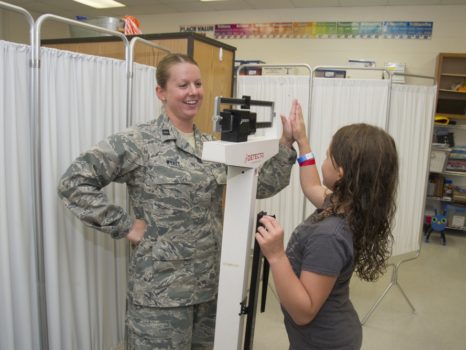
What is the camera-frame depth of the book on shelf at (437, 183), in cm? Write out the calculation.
Edge pixels: (437, 173), (434, 196)
True size across the view: about 31.5 cm
Size in pixels = sqrt((437 - 434)^2 + (196 - 173)^2) = 23 px
Focal length: about 400 px
Depth = focal length * true size / size in pixels = 400 * 31.5 / 23 = 547.8 cm
